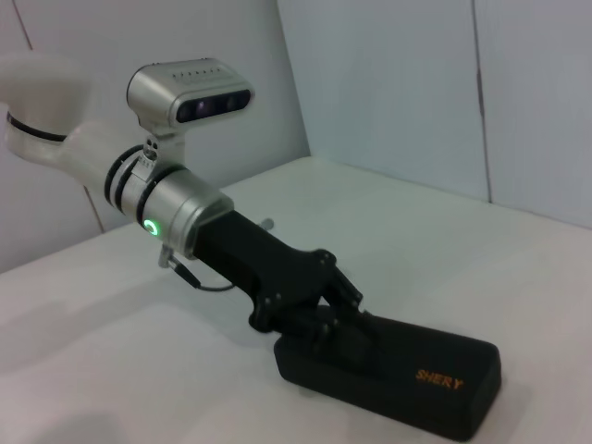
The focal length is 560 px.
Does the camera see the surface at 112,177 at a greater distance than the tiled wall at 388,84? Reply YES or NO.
NO
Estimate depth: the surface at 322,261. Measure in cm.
Approximately 48.0 cm
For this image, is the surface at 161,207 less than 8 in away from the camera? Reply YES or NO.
NO
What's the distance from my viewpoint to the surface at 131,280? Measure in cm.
Approximately 77.8 cm
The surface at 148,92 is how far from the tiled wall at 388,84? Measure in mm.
Approximately 508 mm
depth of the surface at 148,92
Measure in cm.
Approximately 44.7 cm
